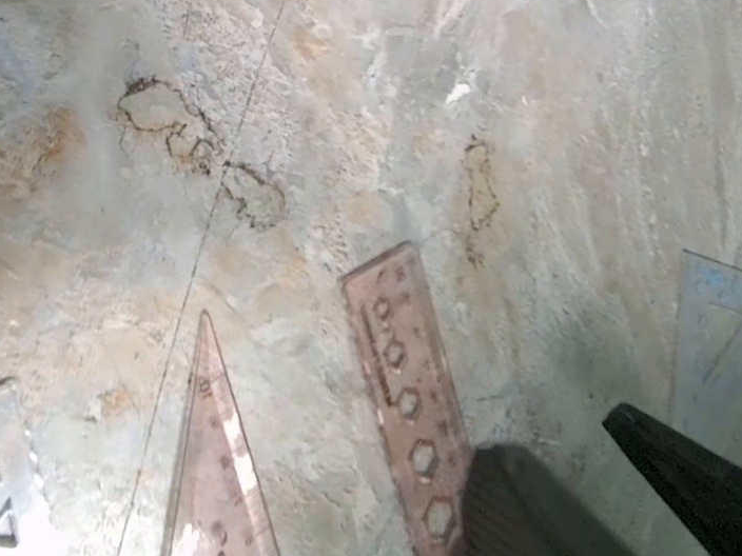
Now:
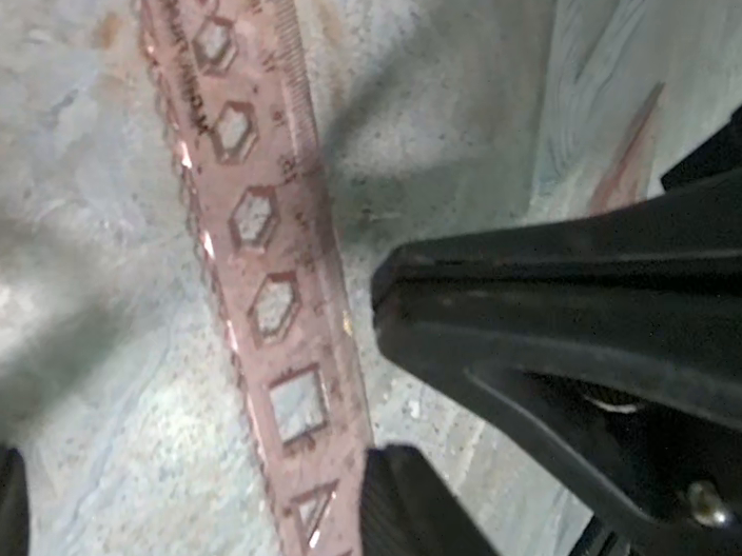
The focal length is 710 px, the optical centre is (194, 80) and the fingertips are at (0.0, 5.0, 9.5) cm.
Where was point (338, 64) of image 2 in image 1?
[517, 334]
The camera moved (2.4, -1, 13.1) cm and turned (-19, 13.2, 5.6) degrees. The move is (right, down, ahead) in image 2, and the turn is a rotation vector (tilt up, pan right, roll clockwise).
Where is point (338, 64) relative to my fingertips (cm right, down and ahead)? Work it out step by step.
Same point in image 1: (517, 334)
Lens distortion: small
Corrected for the turn = (517, 334) rotated by (19, -13.2, -5.6) degrees = (333, 58)
Parallax in y = 58 - 64 = -6 px, too small to triangulate
Estimated depth: about 13.6 cm
Right of the camera = (x - centre x) * depth / focal length = (338 - 194) * 13.6 / 710 = 2.8 cm
Down from the camera = (y - centre y) * depth / focal length = (64 - 80) * 13.6 / 710 = -0.3 cm
Offset = (right, down, depth) - fingertips = (2.8, -0.3, 13.6) - (0.0, 5.0, 9.5) = (2.8, -5.3, 4.1) cm
Would the fingertips close on that exact spot? no
